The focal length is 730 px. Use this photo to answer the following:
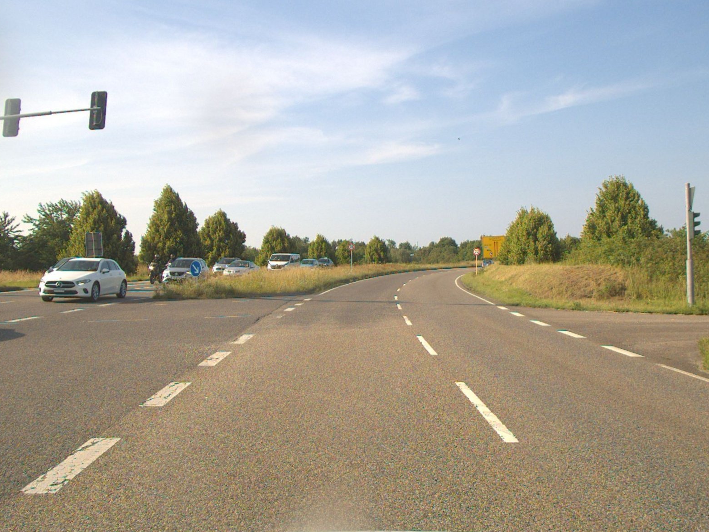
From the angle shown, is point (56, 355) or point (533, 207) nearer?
point (56, 355)

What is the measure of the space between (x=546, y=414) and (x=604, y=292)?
938 inches

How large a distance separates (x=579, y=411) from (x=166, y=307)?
57.2ft

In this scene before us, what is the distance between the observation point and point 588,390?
29.6 ft

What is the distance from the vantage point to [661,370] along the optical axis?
10892 millimetres

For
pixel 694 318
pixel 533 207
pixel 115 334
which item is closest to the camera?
pixel 115 334

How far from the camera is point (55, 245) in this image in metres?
75.4

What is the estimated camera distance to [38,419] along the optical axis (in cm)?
698

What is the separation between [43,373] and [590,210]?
42373 mm

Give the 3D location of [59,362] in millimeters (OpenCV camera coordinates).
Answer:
(-4361, 1362, 10826)

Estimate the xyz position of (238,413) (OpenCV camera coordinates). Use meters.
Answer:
(-1.17, 1.41, 7.38)

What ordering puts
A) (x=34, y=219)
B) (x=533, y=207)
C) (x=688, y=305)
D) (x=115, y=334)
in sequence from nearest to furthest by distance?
1. (x=115, y=334)
2. (x=688, y=305)
3. (x=533, y=207)
4. (x=34, y=219)

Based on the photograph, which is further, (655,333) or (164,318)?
(164,318)

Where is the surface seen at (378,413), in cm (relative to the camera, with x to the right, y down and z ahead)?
(24, 143, 747)

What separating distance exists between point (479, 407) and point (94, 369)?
17.9 feet

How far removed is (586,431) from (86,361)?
736cm

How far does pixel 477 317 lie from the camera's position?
2054 centimetres

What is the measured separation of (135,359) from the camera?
1123 cm

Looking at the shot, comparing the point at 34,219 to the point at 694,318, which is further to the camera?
the point at 34,219

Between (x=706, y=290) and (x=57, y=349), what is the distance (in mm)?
24183

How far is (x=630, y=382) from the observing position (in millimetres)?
9745

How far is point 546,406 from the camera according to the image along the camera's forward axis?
7.94 meters

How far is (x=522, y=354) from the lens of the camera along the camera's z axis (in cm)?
1237
